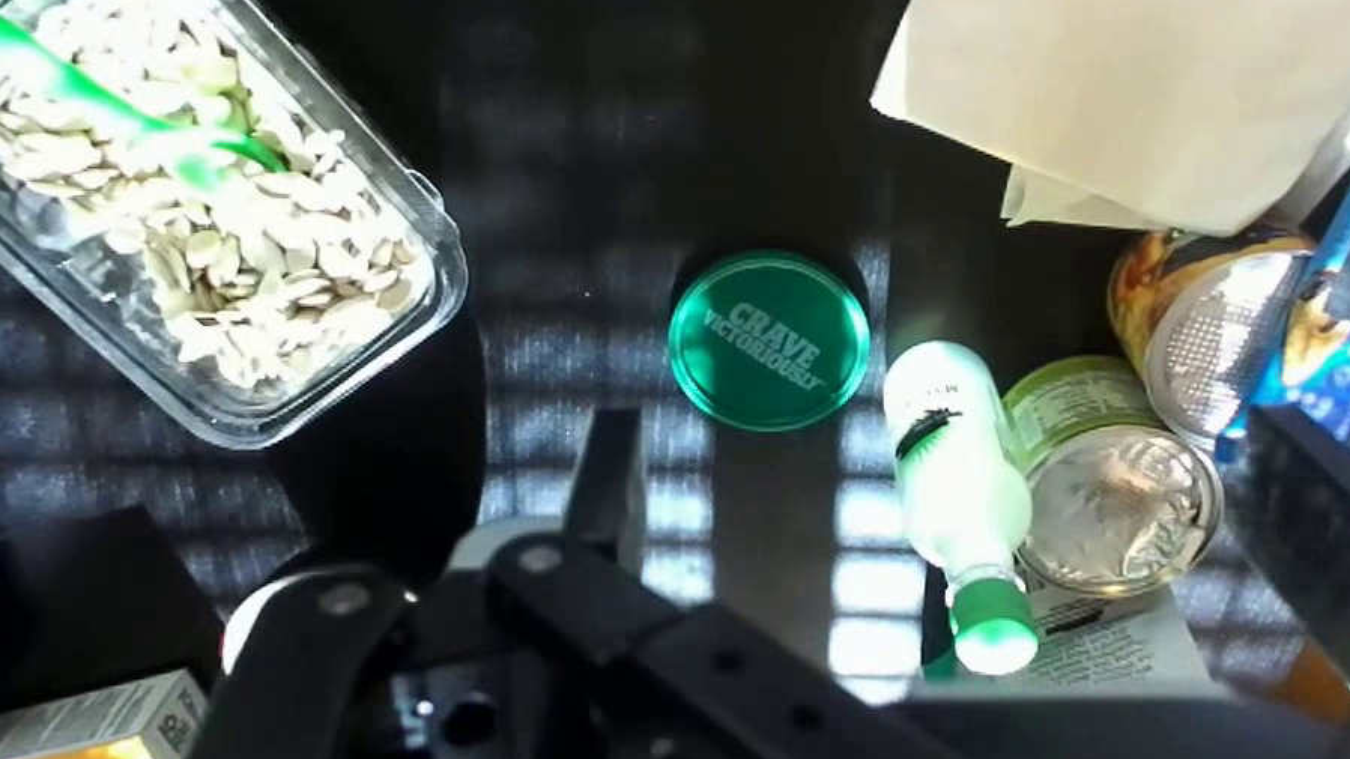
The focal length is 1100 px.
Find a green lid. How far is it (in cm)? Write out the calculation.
Pixel: (770, 320)
Endpoints: (669, 341), (869, 341)
Size in pixels = 869 - 669 = 200 px
True size ≈ 8.7 cm
Distance from the camera = focal length * true size / size in pixels = 1100 * 8.7 / 200 = 47.9 cm
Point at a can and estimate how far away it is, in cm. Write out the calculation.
Pixel: (1125, 486)
Endpoints: (1103, 356), (1127, 595)
Size in pixels = sqrt((1127 - 1103)^2 + (595 - 356)^2) = 240 px
True size ≈ 10.0 cm
Distance from the camera = focal length * true size / size in pixels = 1100 * 10.0 / 240 = 45.8 cm
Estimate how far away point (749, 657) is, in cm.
9.1
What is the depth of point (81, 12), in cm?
40.0
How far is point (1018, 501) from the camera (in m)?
0.388
